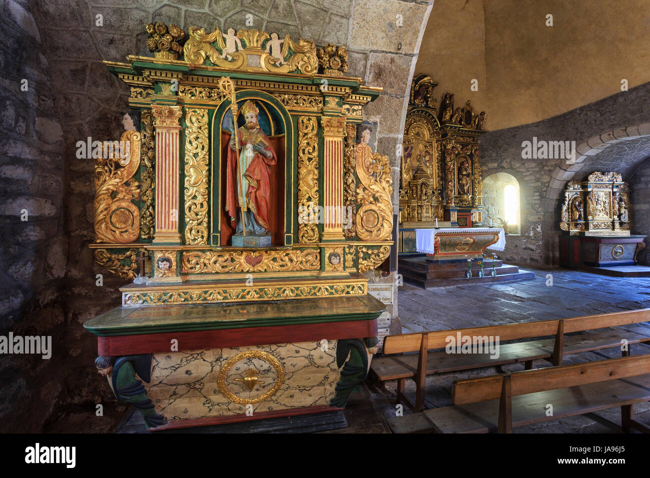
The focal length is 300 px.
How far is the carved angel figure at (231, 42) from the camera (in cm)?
256.8
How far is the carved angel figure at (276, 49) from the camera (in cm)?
269.7
